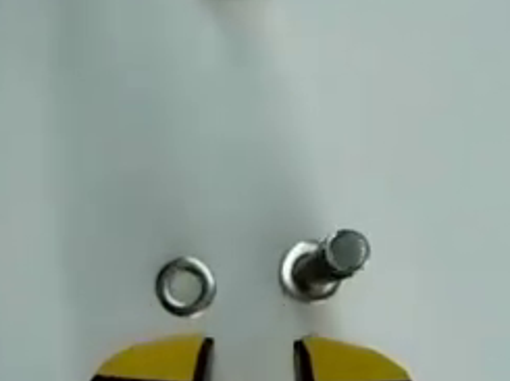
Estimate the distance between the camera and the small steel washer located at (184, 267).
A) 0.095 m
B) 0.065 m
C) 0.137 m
C
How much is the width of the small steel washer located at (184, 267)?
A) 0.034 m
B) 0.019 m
B
